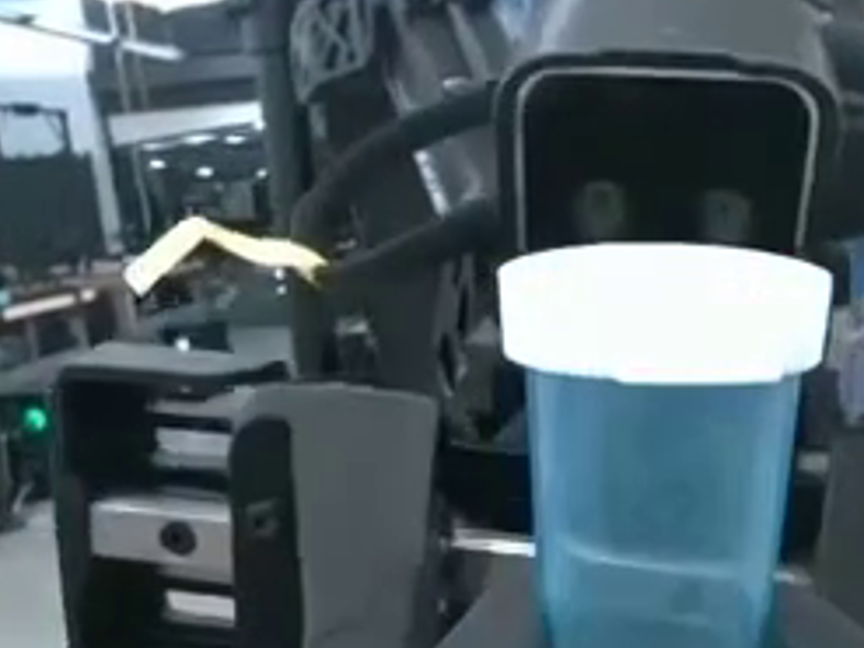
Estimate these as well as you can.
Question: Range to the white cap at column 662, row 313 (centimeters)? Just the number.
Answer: 8.8

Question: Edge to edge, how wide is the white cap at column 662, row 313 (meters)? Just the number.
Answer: 0.011

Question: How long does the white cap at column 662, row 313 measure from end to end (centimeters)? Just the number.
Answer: 2.6

